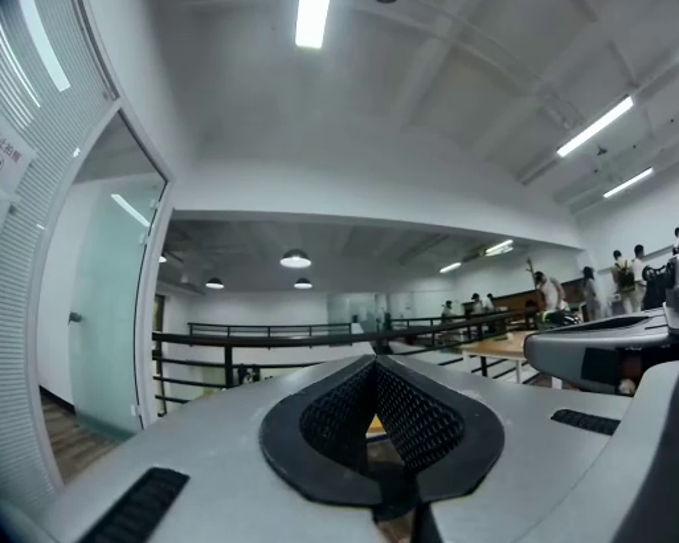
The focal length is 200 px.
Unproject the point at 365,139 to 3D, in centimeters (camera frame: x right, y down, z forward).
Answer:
(30.8, -174.0, 232.5)

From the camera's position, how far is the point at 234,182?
6.257 feet

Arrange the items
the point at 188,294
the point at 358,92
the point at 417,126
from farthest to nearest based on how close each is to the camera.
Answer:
1. the point at 188,294
2. the point at 417,126
3. the point at 358,92

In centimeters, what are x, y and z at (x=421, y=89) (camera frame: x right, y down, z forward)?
(96.4, -231.5, 183.3)

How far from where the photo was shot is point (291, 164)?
207.3 cm

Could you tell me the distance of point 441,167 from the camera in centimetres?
242.6

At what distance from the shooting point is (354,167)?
85.80 inches

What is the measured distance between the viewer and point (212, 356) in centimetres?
641.9

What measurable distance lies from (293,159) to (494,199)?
9.839ft

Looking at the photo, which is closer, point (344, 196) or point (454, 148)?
point (344, 196)

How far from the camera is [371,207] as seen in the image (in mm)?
2046

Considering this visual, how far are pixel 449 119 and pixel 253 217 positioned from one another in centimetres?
297.2

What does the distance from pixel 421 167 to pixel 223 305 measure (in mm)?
7107

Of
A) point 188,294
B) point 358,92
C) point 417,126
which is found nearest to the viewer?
point 358,92

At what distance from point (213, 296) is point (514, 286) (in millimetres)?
10116

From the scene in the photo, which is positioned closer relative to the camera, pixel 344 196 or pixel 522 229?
pixel 344 196

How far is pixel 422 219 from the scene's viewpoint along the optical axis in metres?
2.11

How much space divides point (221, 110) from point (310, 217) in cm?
192.9

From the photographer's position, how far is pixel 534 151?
2263mm

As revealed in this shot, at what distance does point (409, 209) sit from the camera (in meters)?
2.12

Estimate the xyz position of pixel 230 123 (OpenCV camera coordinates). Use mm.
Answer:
(-1480, -1875, 2129)

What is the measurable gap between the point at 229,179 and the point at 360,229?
3.77 meters
